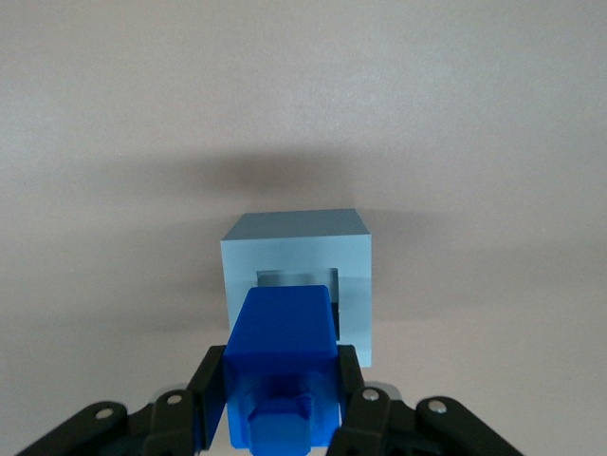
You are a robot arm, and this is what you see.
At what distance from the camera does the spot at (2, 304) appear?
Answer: It's about 31.4 centimetres away.
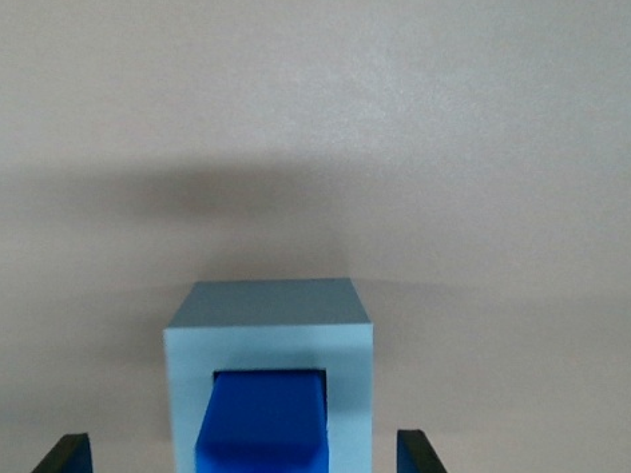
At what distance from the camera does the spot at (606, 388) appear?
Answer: It's about 32.9 centimetres away.
